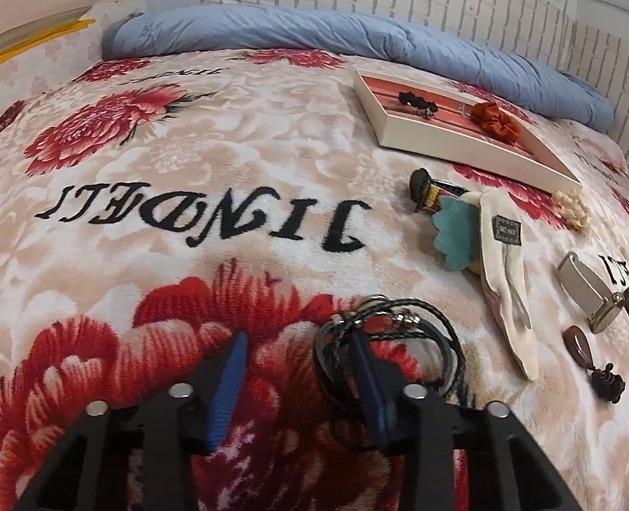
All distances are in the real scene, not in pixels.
Please compute the straight-line distance between pixel (193, 180) and pixel (267, 47).
729 millimeters

Which sits further from the lens, pixel (522, 154) or pixel (132, 199)?
pixel (522, 154)

How much farther than pixel (75, 214) is pixel (267, 47) from the camera?
511 millimeters

From this vantage point, how far off is pixel (193, 180)?
204 millimeters

How far off is pixel (372, 60) from whoever took this picture?
675 millimeters

Say the depth of pixel (271, 49).
676 millimeters

